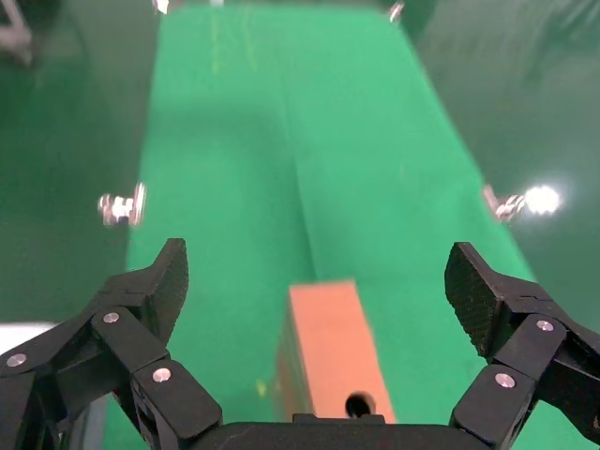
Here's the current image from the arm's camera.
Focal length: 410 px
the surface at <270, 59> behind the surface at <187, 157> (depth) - 8 inches
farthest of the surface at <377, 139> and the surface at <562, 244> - the surface at <377, 139>
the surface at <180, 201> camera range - 27 inches
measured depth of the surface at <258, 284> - 24 inches
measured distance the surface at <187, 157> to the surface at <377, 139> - 14 inches
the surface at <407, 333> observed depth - 22 inches
